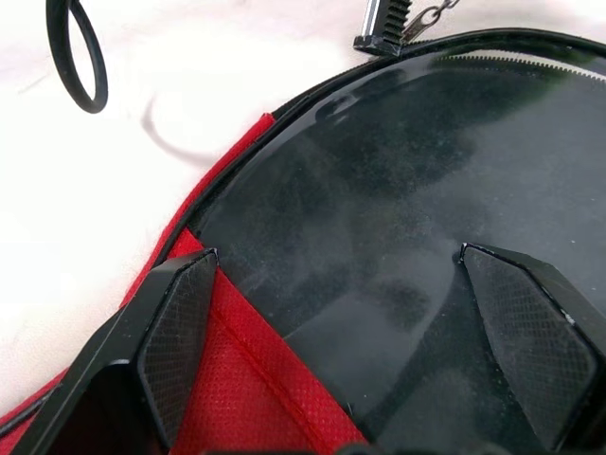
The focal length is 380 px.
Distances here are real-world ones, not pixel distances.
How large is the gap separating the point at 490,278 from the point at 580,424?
3.2 centimetres

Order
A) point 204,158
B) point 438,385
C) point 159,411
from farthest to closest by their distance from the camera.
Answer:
1. point 204,158
2. point 438,385
3. point 159,411

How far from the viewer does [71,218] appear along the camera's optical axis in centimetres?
11.9

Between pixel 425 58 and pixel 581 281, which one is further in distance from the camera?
pixel 425 58

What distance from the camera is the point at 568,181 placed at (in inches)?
4.48

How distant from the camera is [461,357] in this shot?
91 mm

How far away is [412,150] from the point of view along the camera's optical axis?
12.1 cm

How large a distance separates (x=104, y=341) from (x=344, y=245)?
0.065 metres

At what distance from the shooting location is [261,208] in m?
0.113

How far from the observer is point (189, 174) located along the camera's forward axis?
12.9cm

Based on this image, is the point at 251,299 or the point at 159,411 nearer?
the point at 159,411

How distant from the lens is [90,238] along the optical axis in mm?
115

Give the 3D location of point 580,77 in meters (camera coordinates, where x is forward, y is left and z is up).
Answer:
(0.129, -0.099, 0.053)

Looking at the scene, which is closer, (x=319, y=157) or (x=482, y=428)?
(x=482, y=428)

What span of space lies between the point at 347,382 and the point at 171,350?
0.137 feet

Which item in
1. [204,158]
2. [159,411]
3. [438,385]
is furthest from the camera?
[204,158]

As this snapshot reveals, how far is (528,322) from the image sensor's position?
73 millimetres

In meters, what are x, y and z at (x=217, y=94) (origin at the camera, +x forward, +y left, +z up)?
(0.146, 0.032, 0.052)

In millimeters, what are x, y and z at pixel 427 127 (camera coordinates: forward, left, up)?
(125, -43, 34)

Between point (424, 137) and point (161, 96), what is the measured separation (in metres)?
0.101

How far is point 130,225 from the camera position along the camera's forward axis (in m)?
0.118

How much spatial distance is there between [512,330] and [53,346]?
11.1 cm
